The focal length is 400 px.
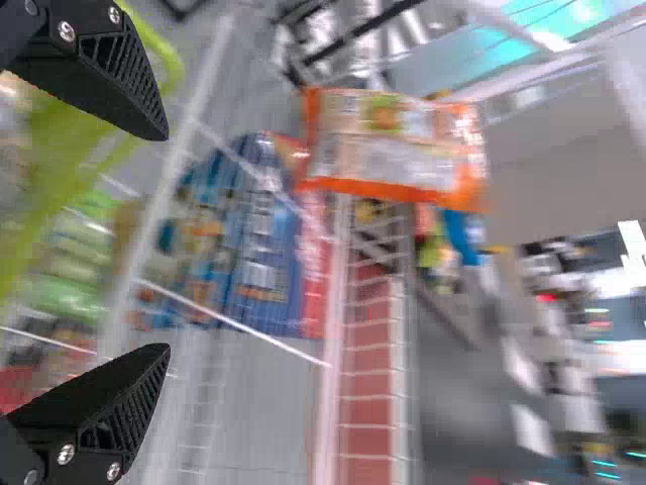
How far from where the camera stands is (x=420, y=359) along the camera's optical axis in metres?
3.075

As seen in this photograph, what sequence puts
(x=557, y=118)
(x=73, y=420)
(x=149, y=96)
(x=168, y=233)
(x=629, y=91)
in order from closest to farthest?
(x=73, y=420)
(x=149, y=96)
(x=629, y=91)
(x=168, y=233)
(x=557, y=118)

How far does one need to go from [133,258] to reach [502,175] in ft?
6.392

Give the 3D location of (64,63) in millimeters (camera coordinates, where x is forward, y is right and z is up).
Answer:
(102, -68, 46)

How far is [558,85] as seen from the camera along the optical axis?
1612mm

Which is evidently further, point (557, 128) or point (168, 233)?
point (557, 128)

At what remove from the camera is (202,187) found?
1.722 feet

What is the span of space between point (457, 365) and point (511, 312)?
256.9 cm

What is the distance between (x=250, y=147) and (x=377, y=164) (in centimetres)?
17.1

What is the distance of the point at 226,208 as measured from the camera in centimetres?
49.9

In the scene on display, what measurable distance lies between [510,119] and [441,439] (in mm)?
2442

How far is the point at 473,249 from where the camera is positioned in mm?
1712

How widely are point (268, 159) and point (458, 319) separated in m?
1.225

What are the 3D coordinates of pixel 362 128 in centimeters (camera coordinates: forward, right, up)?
(46.6, 4.1, 13.1)

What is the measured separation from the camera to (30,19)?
0.292ft

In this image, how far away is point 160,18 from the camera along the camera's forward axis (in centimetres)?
162.7

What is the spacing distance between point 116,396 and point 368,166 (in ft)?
1.270

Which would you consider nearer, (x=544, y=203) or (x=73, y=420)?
(x=73, y=420)

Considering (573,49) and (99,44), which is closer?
(99,44)

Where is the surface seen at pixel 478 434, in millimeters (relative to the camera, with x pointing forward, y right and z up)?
(3662, 1404, -1812)

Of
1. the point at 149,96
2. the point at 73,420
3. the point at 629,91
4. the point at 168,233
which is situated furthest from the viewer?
the point at 168,233

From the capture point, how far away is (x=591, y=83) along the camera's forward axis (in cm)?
153.1

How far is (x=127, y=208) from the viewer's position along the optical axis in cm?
55.8
